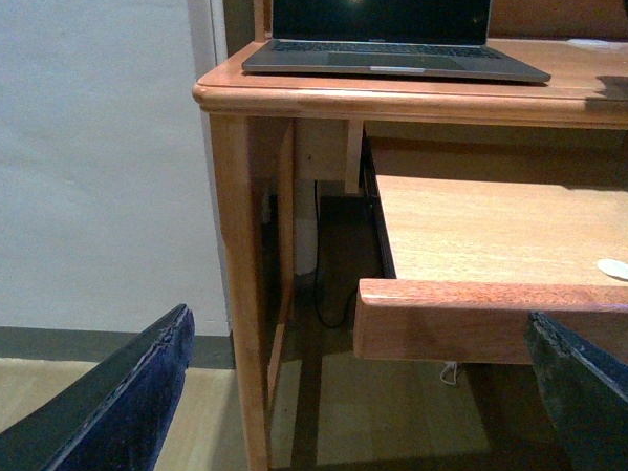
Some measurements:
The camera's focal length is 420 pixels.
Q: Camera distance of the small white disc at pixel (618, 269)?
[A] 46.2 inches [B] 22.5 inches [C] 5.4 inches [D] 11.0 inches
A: [D] 11.0 inches
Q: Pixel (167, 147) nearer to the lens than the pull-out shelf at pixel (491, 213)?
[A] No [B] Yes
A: [A] No
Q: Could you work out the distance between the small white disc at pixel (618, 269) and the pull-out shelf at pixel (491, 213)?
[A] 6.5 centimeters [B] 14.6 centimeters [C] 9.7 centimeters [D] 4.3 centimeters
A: [C] 9.7 centimeters
